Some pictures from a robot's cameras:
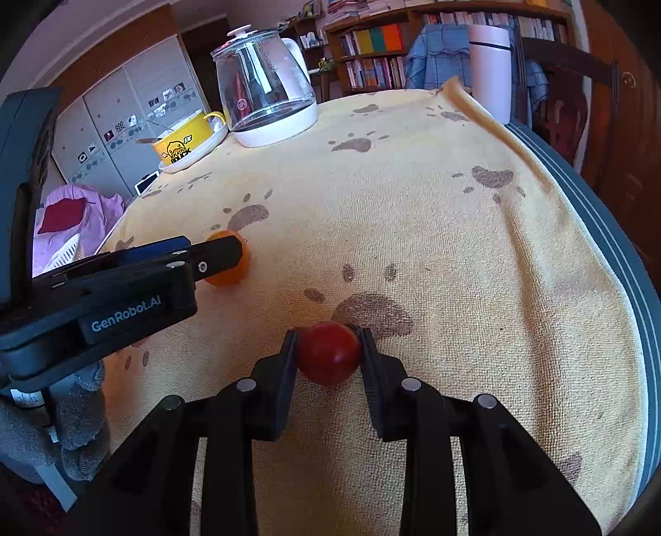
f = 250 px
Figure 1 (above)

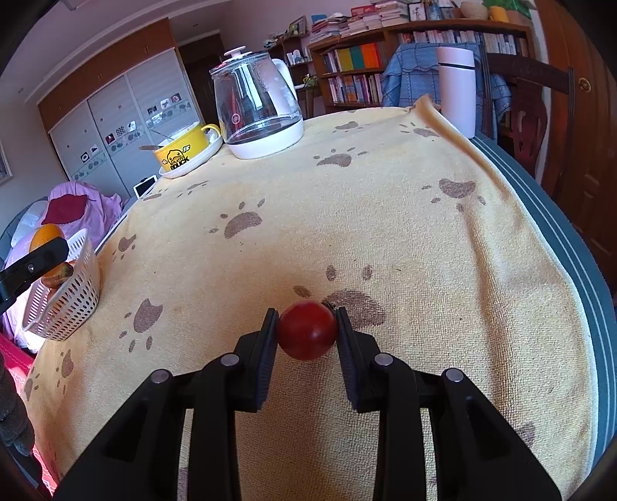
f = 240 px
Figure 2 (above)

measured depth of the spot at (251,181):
30.4 cm.
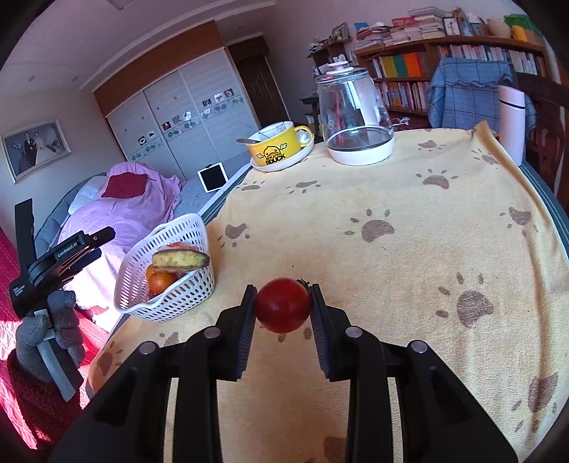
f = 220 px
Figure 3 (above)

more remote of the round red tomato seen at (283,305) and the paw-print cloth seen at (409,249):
The paw-print cloth.
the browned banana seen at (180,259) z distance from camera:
20.5 cm.
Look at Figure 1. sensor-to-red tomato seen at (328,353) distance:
10.1 cm.
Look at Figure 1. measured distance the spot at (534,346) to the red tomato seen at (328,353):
10.4 cm.
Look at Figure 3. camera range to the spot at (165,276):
26.0 cm.
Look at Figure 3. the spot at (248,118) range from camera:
322.1 cm.
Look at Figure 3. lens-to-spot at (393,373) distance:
6.2 cm.
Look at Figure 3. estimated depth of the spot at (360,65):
138.7 cm.
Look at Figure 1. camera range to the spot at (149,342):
16.1 cm.
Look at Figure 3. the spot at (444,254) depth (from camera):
19.5 cm.
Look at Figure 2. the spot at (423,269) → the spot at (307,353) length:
10.3 cm.
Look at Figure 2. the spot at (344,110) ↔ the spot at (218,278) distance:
183.3 cm.
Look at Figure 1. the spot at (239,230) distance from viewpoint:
21.8 cm.
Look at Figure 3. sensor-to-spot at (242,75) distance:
413.7 cm.
